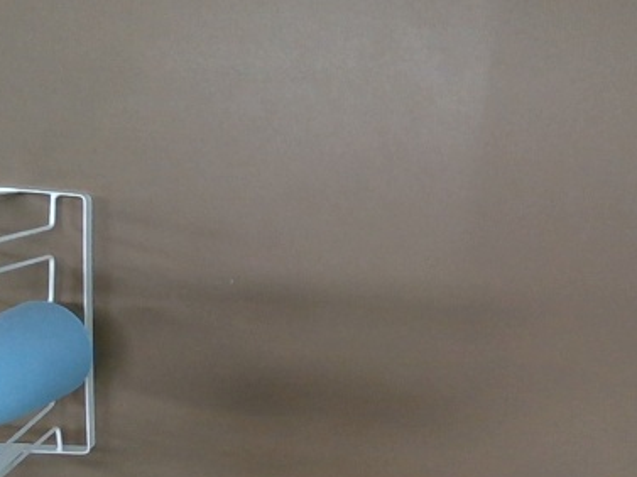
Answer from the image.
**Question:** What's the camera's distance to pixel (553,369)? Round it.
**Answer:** Relative to the camera, pixel (553,369) sits at a depth of 56 centimetres.

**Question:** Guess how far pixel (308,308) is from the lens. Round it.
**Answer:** The depth of pixel (308,308) is 56 centimetres.

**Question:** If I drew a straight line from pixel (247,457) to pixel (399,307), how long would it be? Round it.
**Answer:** distance from pixel (247,457) to pixel (399,307) is roughly 19 centimetres

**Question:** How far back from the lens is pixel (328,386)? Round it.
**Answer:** The z-distance from the camera to pixel (328,386) is 57 centimetres.

